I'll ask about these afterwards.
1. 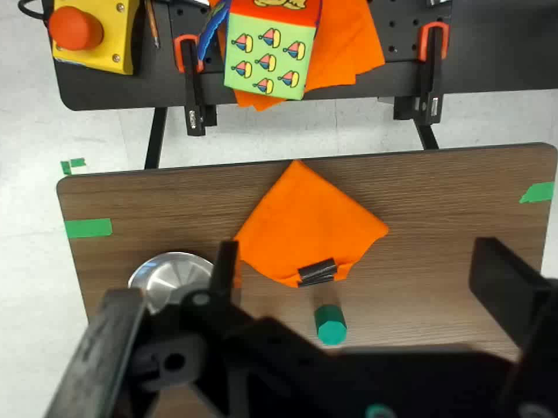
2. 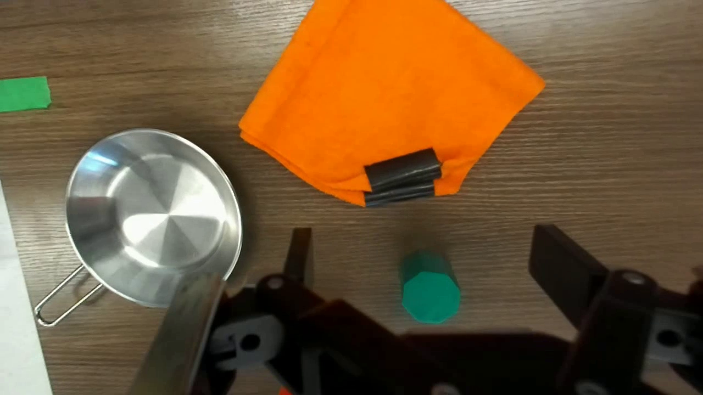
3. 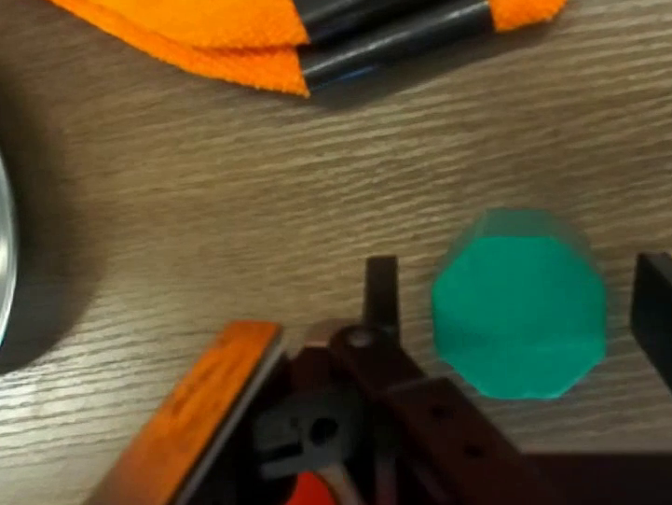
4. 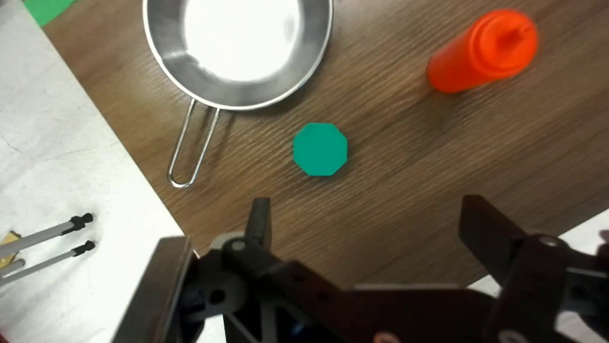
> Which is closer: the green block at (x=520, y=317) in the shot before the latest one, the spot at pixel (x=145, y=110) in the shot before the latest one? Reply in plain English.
Weighing the green block at (x=520, y=317) in the shot before the latest one against the spot at pixel (x=145, y=110) in the shot before the latest one for camera distance, the nearer is the green block at (x=520, y=317) in the shot before the latest one.
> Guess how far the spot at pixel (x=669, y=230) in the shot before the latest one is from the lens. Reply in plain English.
The estimated depth of the spot at pixel (x=669, y=230) in the shot before the latest one from the camera is 18.2 centimeters.
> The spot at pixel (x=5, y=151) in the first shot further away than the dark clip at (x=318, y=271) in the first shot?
yes
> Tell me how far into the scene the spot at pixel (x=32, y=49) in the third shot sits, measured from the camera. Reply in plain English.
Relative to the camera, the spot at pixel (x=32, y=49) in the third shot sits at a depth of 22.5 centimeters.
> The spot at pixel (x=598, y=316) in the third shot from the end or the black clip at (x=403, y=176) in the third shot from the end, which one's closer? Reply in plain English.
Comparing the black clip at (x=403, y=176) in the third shot from the end with the spot at pixel (x=598, y=316) in the third shot from the end, the nearer to the camera is the spot at pixel (x=598, y=316) in the third shot from the end.
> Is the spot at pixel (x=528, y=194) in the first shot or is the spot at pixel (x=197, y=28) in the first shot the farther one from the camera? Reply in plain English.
Of the spot at pixel (x=528, y=194) in the first shot and the spot at pixel (x=197, y=28) in the first shot, the one sitting further away is the spot at pixel (x=528, y=194) in the first shot.
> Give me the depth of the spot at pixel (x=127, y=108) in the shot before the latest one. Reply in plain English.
The z-distance from the camera to the spot at pixel (x=127, y=108) in the shot before the latest one is 21.9 centimeters.
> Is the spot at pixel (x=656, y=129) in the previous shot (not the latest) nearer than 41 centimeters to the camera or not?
yes
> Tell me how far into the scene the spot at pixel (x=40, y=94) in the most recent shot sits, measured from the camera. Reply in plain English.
The depth of the spot at pixel (x=40, y=94) in the most recent shot is 97.5 centimeters.
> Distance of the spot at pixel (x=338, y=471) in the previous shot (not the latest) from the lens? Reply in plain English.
From where the picture was taken, the spot at pixel (x=338, y=471) in the previous shot (not the latest) is about 21.8 centimeters away.
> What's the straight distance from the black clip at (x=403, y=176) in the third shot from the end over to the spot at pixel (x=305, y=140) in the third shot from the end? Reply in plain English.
A string stretched from the black clip at (x=403, y=176) in the third shot from the end to the spot at pixel (x=305, y=140) in the third shot from the end would measure 7.5 centimeters.
